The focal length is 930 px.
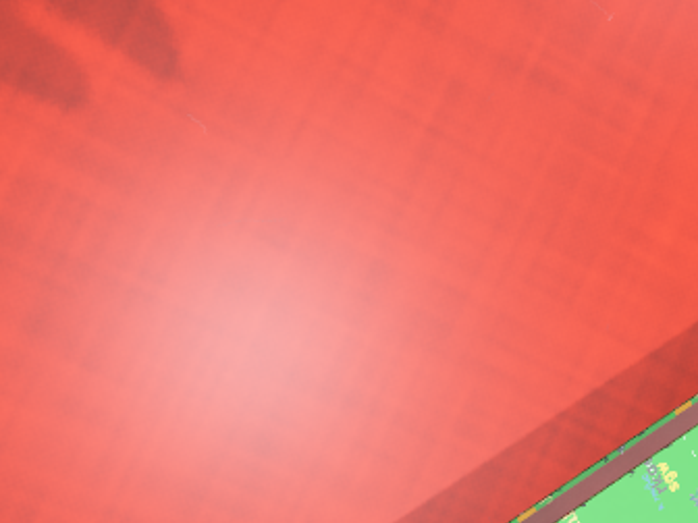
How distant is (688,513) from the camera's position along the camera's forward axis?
235 millimetres

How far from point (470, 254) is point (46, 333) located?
105 millimetres

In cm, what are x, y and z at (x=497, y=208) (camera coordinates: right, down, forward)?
(3.8, -1.4, 23.7)

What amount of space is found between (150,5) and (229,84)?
0.03 metres

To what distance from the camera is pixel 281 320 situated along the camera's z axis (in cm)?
22.7

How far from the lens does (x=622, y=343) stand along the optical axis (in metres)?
0.25

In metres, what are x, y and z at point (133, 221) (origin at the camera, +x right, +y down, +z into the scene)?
(-0.050, -0.010, 0.219)

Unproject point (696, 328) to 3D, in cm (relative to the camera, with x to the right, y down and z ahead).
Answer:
(9.5, 1.8, 25.0)

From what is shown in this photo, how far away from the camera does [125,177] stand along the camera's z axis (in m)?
0.22

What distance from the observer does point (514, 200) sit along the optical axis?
0.24m

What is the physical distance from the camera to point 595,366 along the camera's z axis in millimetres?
245

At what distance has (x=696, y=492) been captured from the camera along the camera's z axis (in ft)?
0.77

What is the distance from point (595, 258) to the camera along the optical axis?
244mm

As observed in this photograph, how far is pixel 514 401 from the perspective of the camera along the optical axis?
0.789 feet
